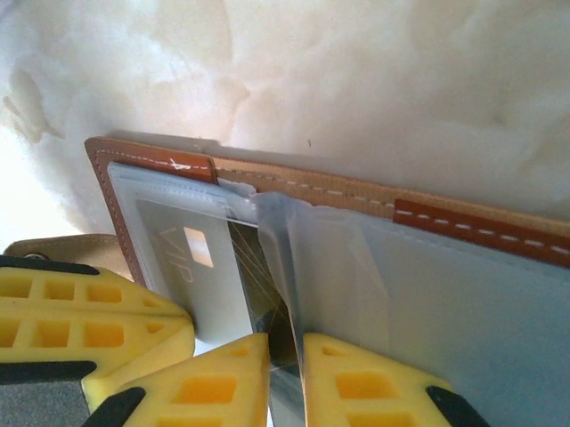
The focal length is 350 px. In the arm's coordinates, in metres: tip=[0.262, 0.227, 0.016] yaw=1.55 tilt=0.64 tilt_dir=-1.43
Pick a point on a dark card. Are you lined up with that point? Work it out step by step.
Dark card: pixel (263, 285)
Spot straight below the gripper: (290, 346)
Gap right in the image ≈ -0.009 m
Gap up in the image ≈ 0.017 m
Image right, in the arm's axes = (cos(yaw), sin(yaw)) = (cos(1.55), sin(1.55)) = (0.021, 1.000)
Image up, in the arm's axes = (-sin(yaw), cos(yaw)) = (-1.000, 0.021)
Move = gap right × image right + gap up × image up = -0.009 × (0.021, 1.000) + 0.017 × (-1.000, 0.021) = (-0.017, -0.009) m
New position = tip + move = (0.262, 0.227) + (-0.017, -0.009) = (0.245, 0.218) m
Distance to move = √((-0.017)² + (-0.009)²) = 0.019 m
Lined up (within 0.02 m)? 0.019 < 0.02, so yes
